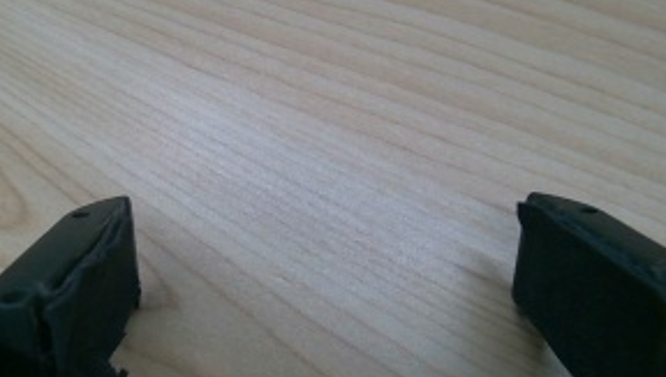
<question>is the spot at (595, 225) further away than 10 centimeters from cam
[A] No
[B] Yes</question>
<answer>A</answer>
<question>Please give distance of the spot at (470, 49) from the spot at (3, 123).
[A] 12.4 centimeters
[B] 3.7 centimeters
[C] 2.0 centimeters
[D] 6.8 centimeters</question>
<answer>A</answer>
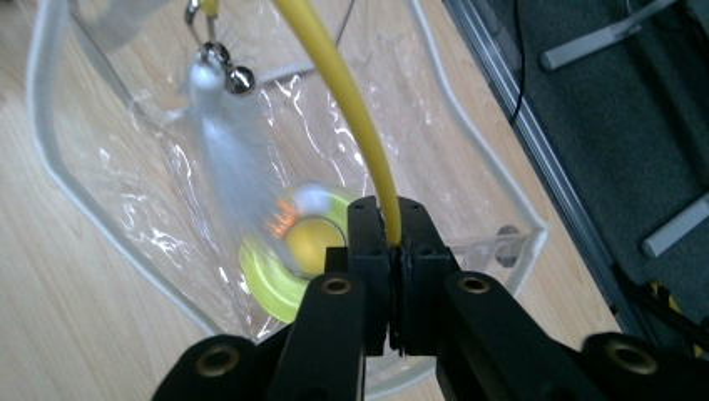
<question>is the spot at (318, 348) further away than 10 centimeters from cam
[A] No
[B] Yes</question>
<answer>A</answer>
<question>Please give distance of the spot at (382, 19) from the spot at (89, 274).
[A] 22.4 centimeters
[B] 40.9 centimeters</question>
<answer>B</answer>
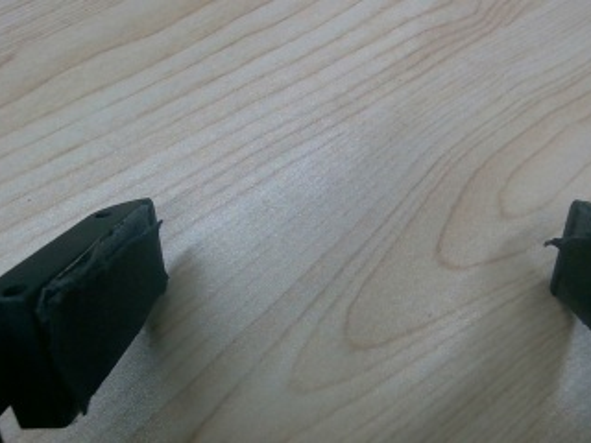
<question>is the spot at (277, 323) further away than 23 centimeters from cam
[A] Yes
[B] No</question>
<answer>B</answer>
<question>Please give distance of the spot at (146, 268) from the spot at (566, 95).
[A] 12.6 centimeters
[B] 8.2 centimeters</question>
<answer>A</answer>
